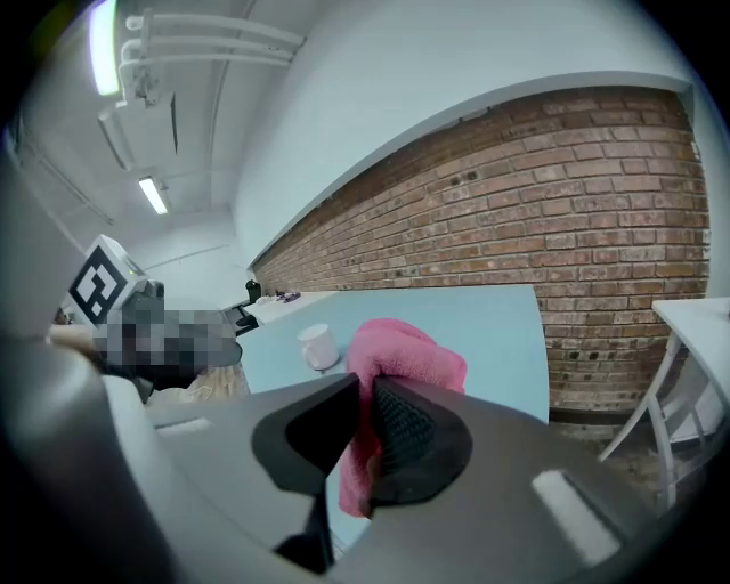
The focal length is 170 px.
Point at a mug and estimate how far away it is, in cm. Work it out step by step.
Position in the image: (318, 347)
Endpoints: (302, 353), (334, 342)
Span in the image = sqrt((334 - 302)^2 + (353 - 342)^2) = 34 px
Physical span: about 8.1 cm
Depth = focal length * physical span / span in the image = 170 * 8.1 / 34 = 40.5 cm
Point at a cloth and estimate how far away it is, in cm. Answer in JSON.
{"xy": [399, 350], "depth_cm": 9.8}
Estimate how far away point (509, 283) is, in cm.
55.6
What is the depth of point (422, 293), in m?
0.75
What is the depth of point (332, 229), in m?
1.18
